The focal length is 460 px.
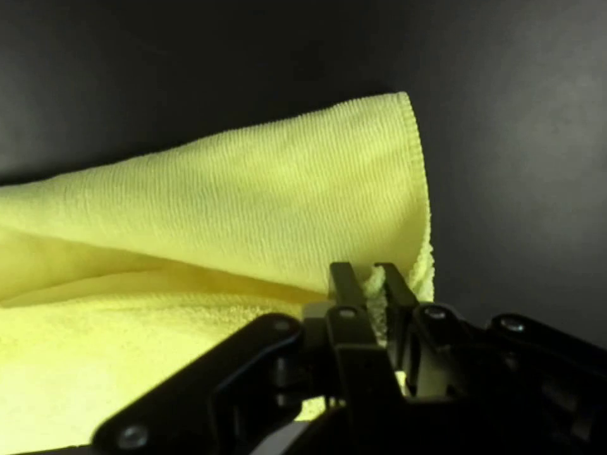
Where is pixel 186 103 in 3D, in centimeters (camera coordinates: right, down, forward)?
(-5.2, -5.5, 20.4)

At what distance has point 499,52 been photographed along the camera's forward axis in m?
0.20

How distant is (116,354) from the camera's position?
21.0cm

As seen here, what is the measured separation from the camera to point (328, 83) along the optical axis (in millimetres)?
201

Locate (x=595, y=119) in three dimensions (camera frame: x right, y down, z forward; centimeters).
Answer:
(12.7, -4.7, 20.9)

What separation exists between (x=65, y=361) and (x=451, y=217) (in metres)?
0.20

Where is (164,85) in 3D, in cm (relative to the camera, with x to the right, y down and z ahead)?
(-6.1, -6.2, 20.1)

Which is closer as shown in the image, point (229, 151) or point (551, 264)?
point (229, 151)

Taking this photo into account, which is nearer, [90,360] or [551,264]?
[90,360]

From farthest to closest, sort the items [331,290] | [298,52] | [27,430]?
[27,430], [298,52], [331,290]

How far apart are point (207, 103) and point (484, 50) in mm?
119

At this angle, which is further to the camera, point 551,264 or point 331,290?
point 551,264

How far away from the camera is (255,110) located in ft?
0.67

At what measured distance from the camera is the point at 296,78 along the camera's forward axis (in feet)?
0.66

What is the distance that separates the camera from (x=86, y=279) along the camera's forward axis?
0.709 feet

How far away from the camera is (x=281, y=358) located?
112 mm

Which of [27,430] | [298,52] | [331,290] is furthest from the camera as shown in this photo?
[27,430]

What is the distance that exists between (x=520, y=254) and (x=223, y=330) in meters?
0.15

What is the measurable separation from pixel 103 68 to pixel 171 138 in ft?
0.13

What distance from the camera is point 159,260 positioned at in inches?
8.57

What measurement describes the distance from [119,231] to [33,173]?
0.06m

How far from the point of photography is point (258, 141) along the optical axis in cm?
19.9

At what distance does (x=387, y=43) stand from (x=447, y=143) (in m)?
0.05
